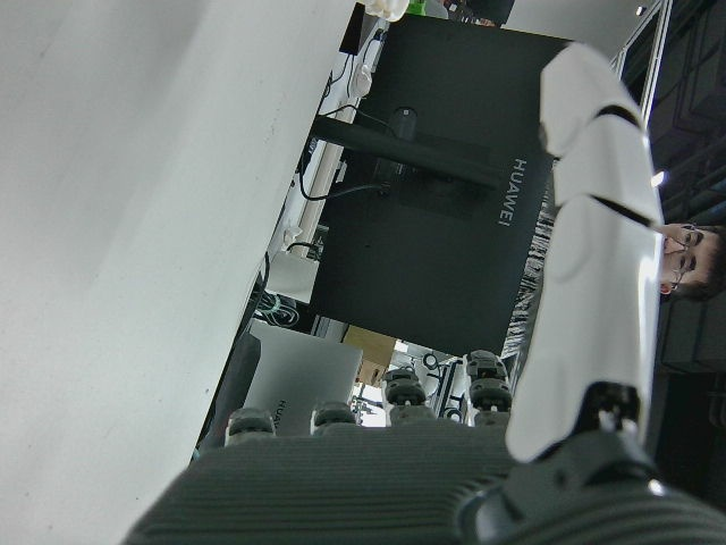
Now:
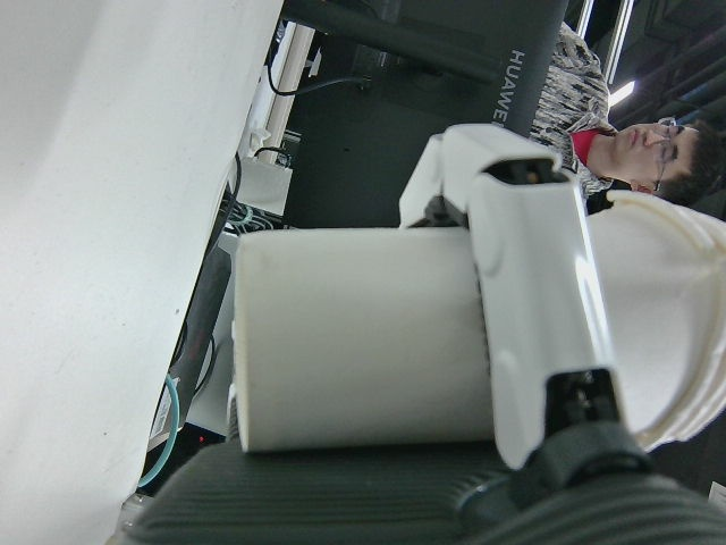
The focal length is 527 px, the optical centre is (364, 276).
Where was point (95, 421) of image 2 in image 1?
[130, 485]
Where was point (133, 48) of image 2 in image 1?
[182, 185]
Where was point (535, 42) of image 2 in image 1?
[537, 150]
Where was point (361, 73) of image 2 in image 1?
[381, 180]
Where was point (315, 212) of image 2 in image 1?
[339, 302]
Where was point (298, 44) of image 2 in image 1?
[331, 152]
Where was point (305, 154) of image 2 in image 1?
[331, 250]
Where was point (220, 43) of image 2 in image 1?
[253, 170]
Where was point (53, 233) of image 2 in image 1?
[113, 325]
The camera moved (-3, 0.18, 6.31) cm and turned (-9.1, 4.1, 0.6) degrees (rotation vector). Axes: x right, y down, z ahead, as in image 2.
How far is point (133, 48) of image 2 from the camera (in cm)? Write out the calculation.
In image 1: (182, 185)
Lens distortion: small
Corrected for the turn = (182, 185) rotated by (9.1, -4.1, -0.6) degrees = (128, 94)
Parallax in y = 94 - 48 = 46 px
Pixels from centre = 94 - 276 = -182 px
Depth = (focal length * move down - pixels from centre * move ahead) / parallax = (527 * 0.18 - (-182) * 6.31) / 46 = (94.86 - (-1148.42)) / 46 = 1243.28 / 46 = 27.0 cm
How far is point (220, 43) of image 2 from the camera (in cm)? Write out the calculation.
In image 1: (253, 170)
Lens distortion: small
Corrected for the turn = (253, 170) rotated by (9.1, -4.1, -0.6) degrees = (205, 78)
Parallax in y = 78 - 43 = 35 px
Pixels from centre = 78 - 276 = -198 px
Depth = (focal length * move down - pixels from centre * move ahead) / parallax = (527 * 0.18 - (-198) * 6.31) / 35 = (94.86 - (-1249.38)) / 35 = 1344.24 / 35 = 38.4 cm
